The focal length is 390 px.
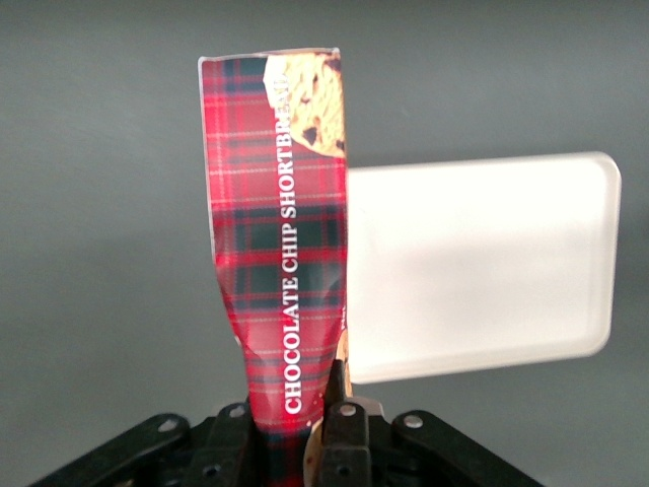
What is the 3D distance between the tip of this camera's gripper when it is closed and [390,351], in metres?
0.350

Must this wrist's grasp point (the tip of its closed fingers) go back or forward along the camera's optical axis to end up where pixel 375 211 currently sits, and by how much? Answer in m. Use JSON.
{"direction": "forward", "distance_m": 0.295}

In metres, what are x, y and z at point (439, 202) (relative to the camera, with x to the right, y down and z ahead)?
(0.132, -0.055, 0.462)

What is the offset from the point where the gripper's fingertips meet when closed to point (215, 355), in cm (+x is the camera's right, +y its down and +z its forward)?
(-12.2, 7.5, 30.6)

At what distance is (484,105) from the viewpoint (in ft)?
1.476

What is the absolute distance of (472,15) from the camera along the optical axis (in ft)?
1.425

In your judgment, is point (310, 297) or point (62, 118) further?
point (62, 118)

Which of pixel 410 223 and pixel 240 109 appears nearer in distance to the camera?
pixel 240 109

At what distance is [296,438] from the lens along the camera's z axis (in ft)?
0.398

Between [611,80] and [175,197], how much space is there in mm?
520

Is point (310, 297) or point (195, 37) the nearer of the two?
point (310, 297)

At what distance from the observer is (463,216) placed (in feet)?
1.536

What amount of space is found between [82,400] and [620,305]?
2.238 feet

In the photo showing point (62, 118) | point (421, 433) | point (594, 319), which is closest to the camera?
point (421, 433)

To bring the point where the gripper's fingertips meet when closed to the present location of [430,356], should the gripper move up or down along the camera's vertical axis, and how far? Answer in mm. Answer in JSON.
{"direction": "down", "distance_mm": 84}

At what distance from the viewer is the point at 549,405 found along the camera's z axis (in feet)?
1.730

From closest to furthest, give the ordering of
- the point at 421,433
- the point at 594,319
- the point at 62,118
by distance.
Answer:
the point at 421,433, the point at 62,118, the point at 594,319

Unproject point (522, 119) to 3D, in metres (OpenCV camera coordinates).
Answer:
(0.228, -0.151, 0.457)

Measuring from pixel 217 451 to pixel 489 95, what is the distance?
0.471 m

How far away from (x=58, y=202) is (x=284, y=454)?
1.399ft

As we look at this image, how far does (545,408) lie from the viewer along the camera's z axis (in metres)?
0.527

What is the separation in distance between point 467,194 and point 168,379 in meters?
0.420

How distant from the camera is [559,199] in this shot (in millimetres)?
474

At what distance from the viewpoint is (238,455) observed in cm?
9.2

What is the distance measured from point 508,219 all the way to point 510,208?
0.014 metres

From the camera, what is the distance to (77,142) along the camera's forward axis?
415mm

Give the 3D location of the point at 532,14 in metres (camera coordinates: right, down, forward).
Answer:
(0.231, -0.263, 0.439)
